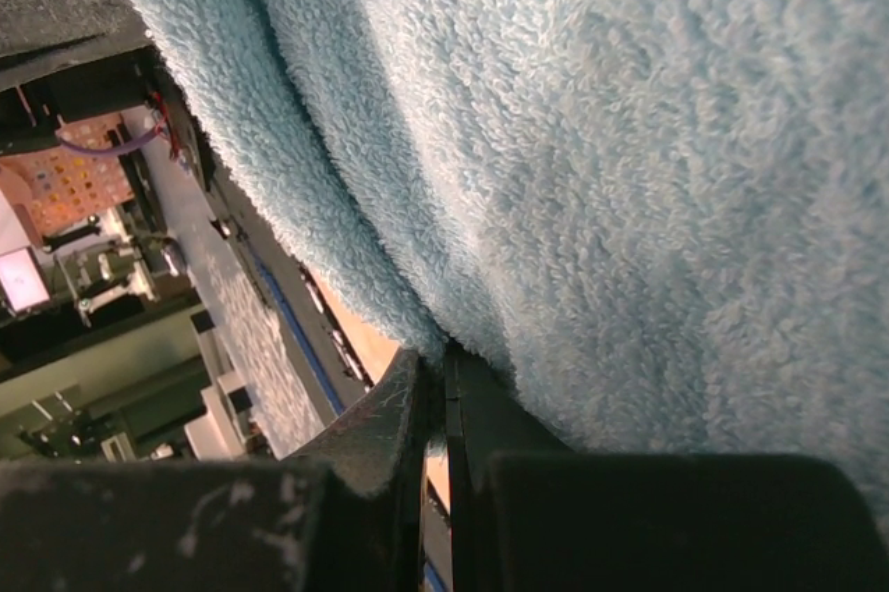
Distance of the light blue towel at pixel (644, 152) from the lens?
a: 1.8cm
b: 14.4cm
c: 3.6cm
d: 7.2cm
d
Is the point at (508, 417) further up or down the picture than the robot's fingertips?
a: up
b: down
b
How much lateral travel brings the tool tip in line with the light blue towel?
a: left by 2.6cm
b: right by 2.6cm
b
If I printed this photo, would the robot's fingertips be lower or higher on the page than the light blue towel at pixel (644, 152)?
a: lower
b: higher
a
